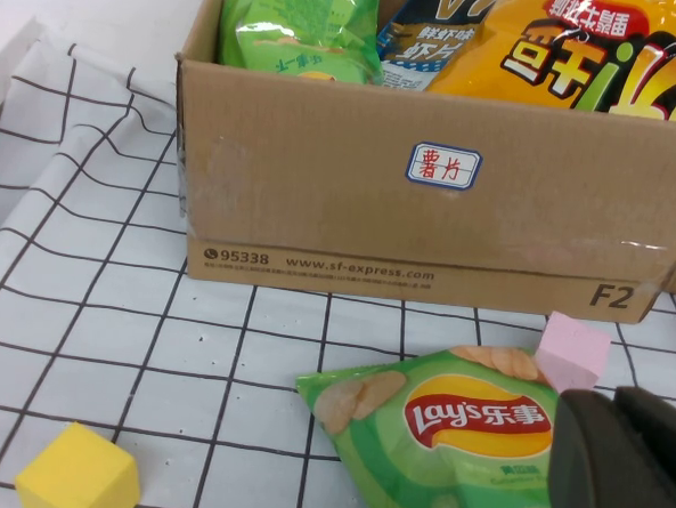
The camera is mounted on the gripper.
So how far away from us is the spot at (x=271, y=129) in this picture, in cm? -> 37.4
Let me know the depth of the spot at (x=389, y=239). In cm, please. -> 43.6
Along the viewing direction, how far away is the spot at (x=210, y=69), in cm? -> 34.8
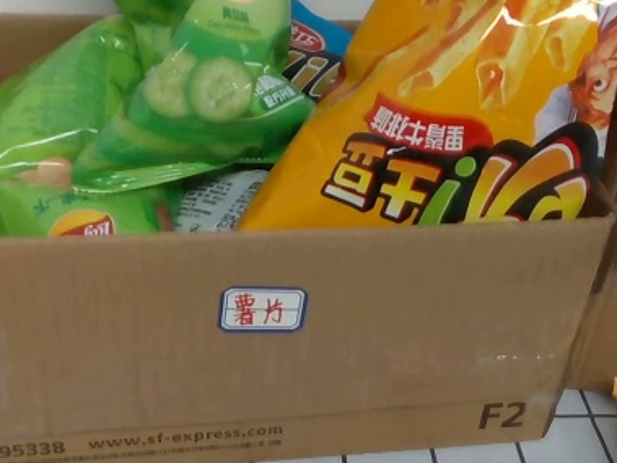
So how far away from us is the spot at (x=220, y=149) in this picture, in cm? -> 47.0
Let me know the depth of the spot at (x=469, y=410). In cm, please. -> 55.0
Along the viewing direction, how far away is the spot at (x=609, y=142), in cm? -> 51.3
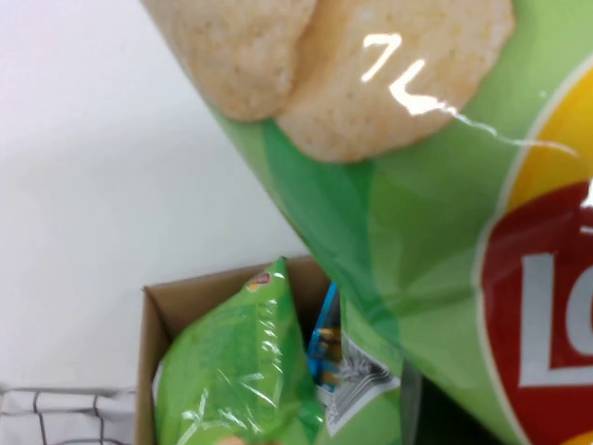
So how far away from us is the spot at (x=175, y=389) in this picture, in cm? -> 36.3
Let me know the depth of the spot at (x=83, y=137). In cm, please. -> 41.1
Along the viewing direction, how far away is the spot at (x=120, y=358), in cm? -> 54.8
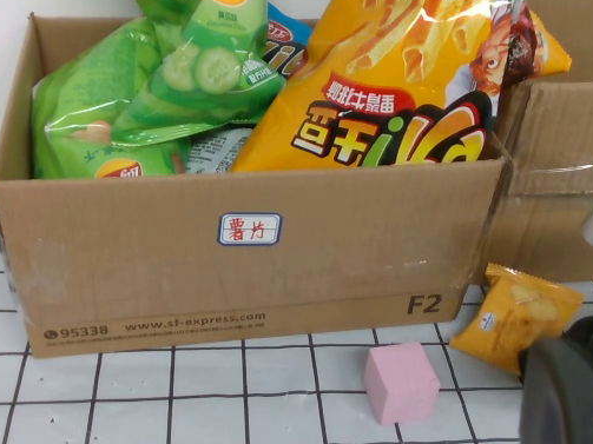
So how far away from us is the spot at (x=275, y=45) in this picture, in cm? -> 55.6
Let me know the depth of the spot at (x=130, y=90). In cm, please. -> 48.1
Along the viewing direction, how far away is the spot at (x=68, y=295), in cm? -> 46.1
